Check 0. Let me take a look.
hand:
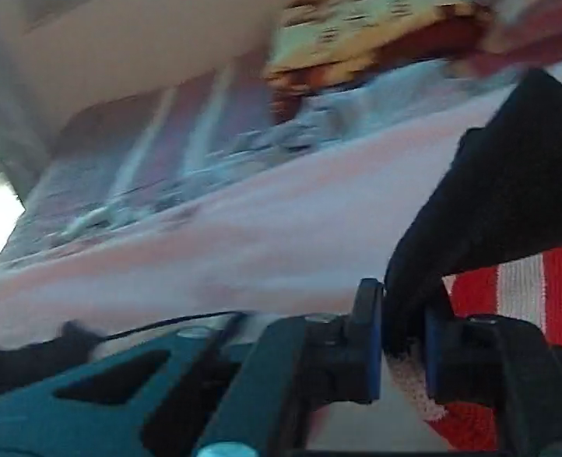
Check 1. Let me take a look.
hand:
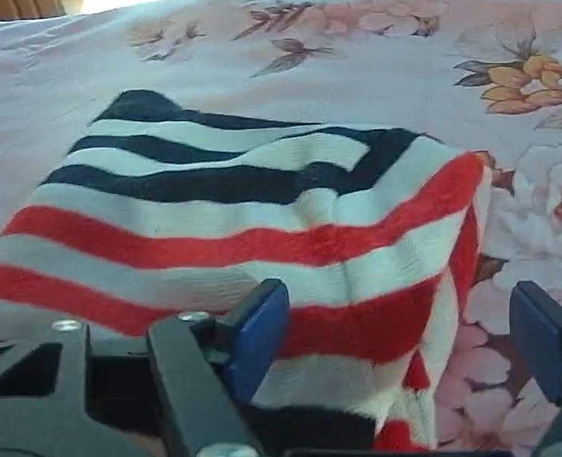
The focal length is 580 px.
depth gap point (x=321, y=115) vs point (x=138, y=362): 244mm
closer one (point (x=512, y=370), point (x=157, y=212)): point (x=512, y=370)
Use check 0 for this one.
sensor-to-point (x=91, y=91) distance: 1951mm
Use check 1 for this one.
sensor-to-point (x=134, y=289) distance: 213mm
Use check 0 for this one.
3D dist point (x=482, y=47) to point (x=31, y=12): 1554mm
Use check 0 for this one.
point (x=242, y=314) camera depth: 359mm
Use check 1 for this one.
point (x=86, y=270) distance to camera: 222mm
